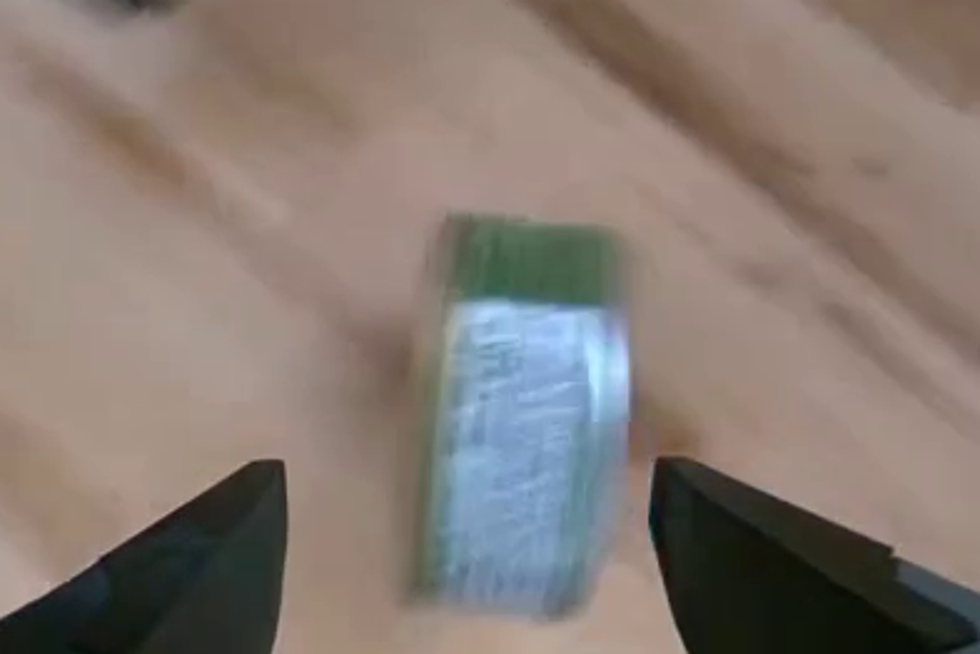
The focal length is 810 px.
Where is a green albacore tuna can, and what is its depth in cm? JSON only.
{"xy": [524, 338], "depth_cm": 13.9}
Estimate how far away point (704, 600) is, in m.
0.091
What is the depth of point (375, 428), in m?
0.226
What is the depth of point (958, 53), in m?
0.194
